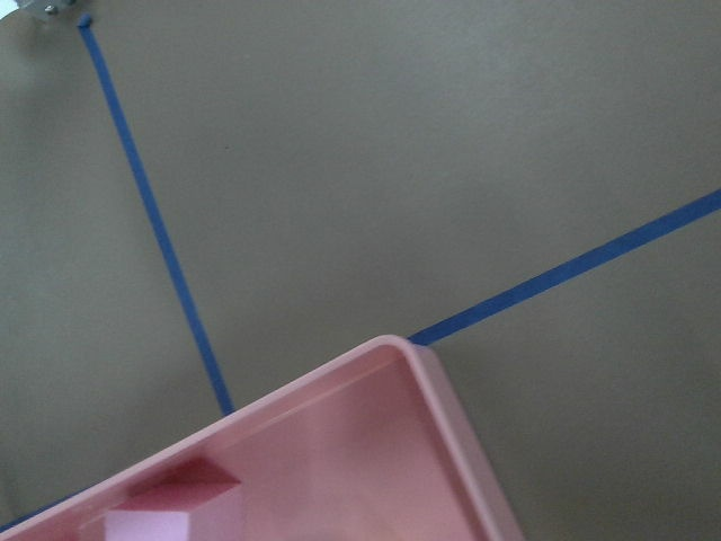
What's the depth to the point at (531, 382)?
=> 31.4 cm
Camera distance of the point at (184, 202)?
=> 39.3 cm
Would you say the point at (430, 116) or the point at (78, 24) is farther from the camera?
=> the point at (78, 24)
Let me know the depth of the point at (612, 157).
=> 31.0 cm
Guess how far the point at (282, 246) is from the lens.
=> 36.8 cm
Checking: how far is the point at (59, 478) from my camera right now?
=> 40.7 cm
